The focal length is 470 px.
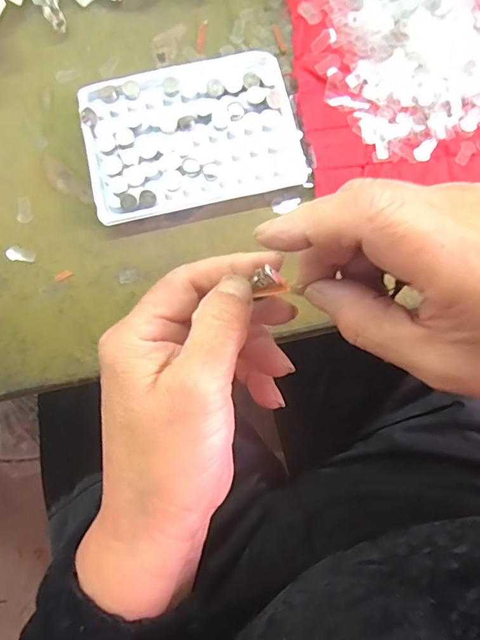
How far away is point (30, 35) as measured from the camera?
32.2cm

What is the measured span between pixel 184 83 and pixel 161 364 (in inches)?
8.01

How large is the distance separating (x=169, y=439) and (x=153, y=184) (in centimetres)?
17.3

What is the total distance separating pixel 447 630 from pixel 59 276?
10.11 inches

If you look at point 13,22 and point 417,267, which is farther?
point 13,22

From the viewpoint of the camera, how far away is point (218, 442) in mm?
182

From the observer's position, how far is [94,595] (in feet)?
0.593

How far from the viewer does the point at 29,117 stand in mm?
309

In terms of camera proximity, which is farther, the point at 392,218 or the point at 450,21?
the point at 450,21

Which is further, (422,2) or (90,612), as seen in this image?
(422,2)

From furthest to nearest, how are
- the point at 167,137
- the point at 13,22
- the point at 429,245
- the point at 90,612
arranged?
the point at 13,22 > the point at 167,137 > the point at 90,612 > the point at 429,245

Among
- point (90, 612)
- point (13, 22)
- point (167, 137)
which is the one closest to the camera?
point (90, 612)

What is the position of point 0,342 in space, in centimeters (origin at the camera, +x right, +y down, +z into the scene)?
(-14.4, 1.4, 28.0)

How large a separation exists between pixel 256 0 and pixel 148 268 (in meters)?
0.205

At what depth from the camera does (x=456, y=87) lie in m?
0.301

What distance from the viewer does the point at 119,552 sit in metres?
0.181

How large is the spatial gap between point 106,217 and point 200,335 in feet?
0.458

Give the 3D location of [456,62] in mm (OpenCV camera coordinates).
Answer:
(139, -166, 300)

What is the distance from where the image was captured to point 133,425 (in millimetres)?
176

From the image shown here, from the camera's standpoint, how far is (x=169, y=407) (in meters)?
0.173

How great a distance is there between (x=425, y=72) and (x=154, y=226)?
0.200 metres

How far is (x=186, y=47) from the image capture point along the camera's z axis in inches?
12.54

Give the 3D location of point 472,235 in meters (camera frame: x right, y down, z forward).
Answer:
(0.067, -0.025, 0.136)
